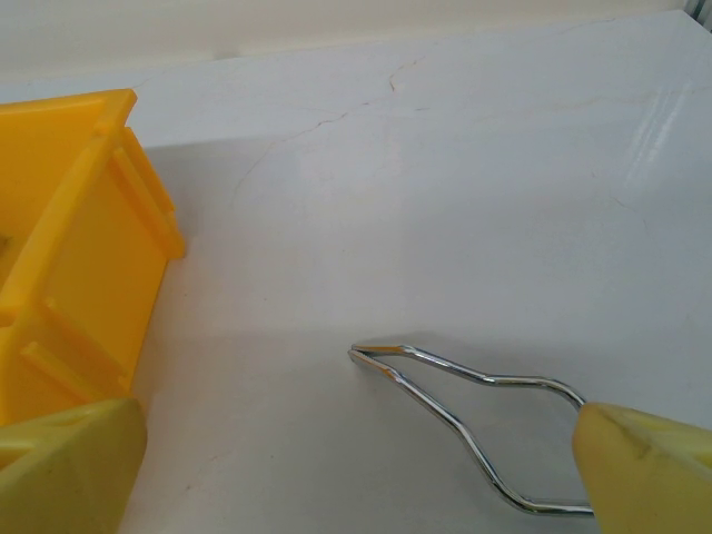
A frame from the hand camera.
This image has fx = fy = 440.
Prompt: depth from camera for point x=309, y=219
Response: It's about 23.8 cm away.

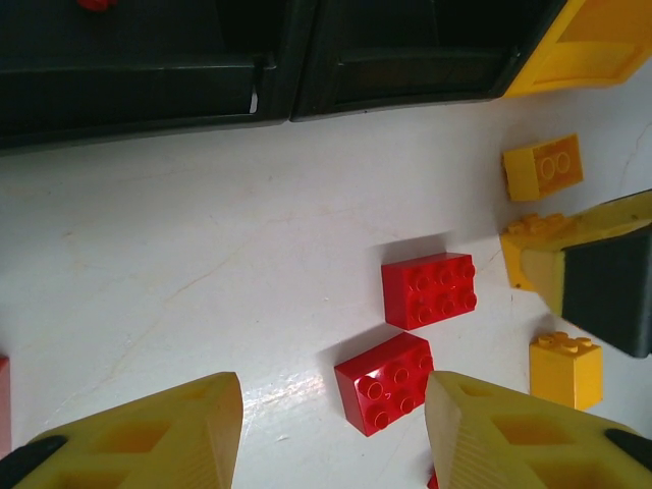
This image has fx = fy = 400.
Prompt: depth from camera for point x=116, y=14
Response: It's about 14.8 cm away.

